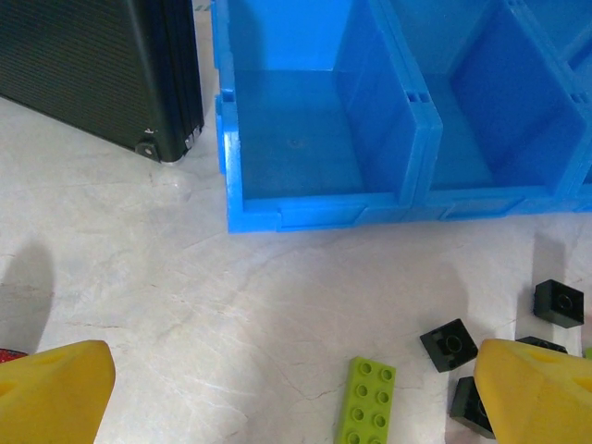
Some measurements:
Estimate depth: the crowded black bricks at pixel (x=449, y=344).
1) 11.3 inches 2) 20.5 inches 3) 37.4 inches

1

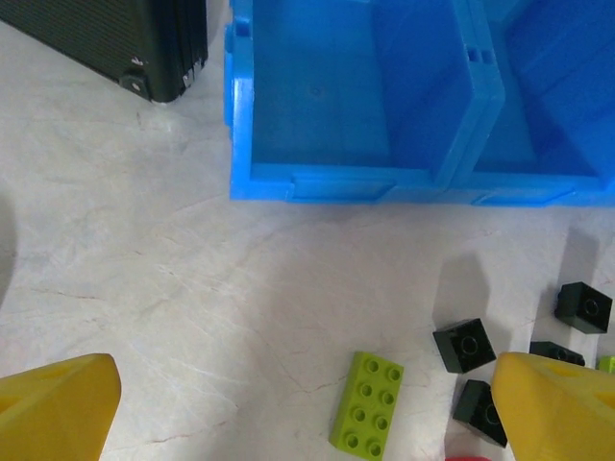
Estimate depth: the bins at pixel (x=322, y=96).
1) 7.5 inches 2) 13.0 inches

2

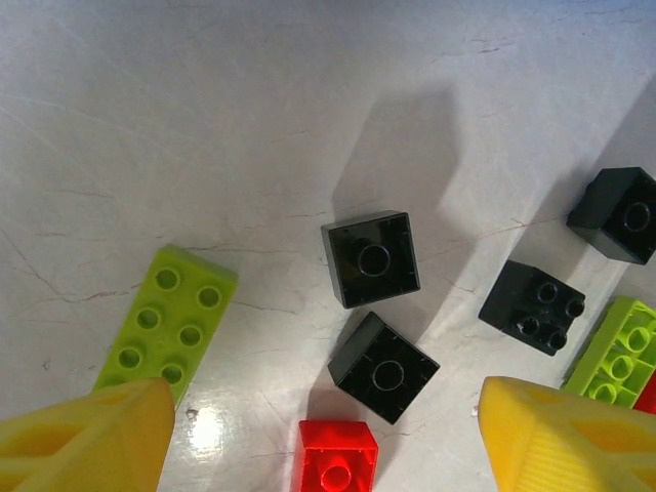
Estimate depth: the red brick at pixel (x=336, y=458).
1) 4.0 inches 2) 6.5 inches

2

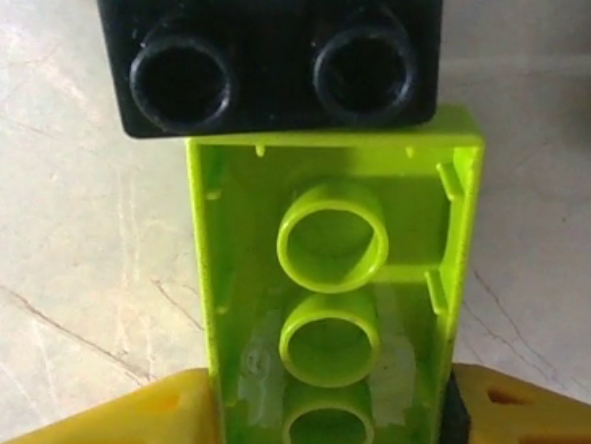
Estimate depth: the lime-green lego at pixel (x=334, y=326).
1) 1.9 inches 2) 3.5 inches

2

